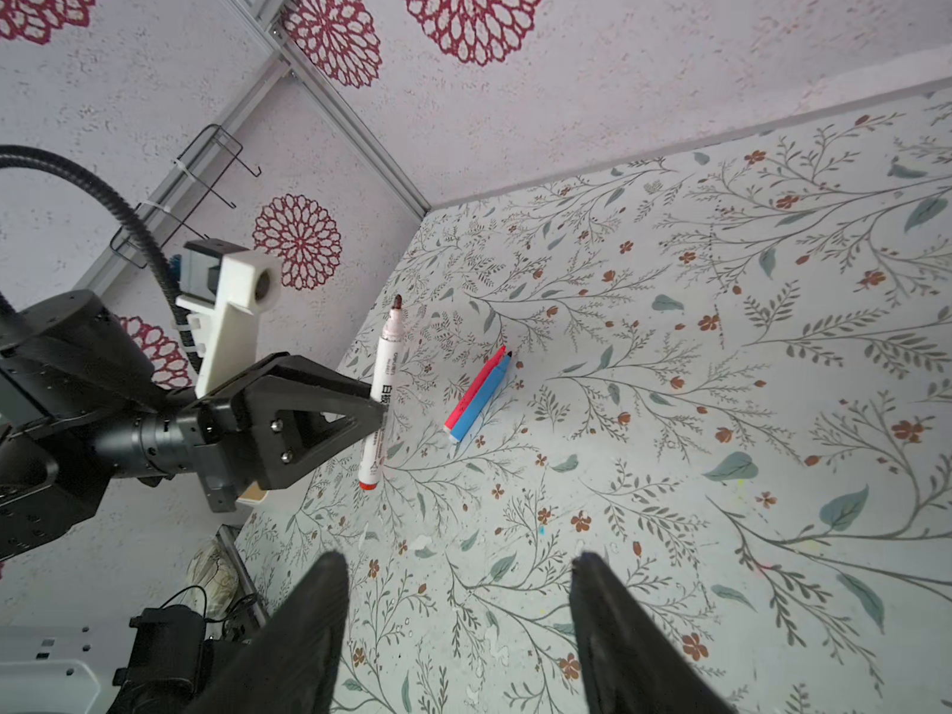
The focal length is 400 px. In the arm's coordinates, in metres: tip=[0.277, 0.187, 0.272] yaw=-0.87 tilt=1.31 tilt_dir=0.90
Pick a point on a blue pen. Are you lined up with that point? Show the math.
Blue pen: pixel (485, 398)
Where the gripper would land if lowered straight down: (716, 686)
Gap right in the picture ≈ -0.140 m
Gap up in the picture ≈ 0.262 m
Picture right, in the arm's axes = (cos(yaw), sin(yaw)) = (cos(-0.87), sin(-0.87)) = (0.645, -0.764)
Picture up, in the arm's axes = (-sin(yaw), cos(yaw)) = (0.764, 0.645)
Move = gap right · picture right + gap up · picture up = -0.140 · (0.645, -0.764) + 0.262 · (0.764, 0.645) = (0.110, 0.276) m
New position = tip + move = (0.277, 0.187) + (0.110, 0.276) = (0.387, 0.463) m
Distance to move = √(0.110² + 0.276²) = 0.297 m
Lined up (within 0.02 m)? 0.297 ≥ 0.02, so no
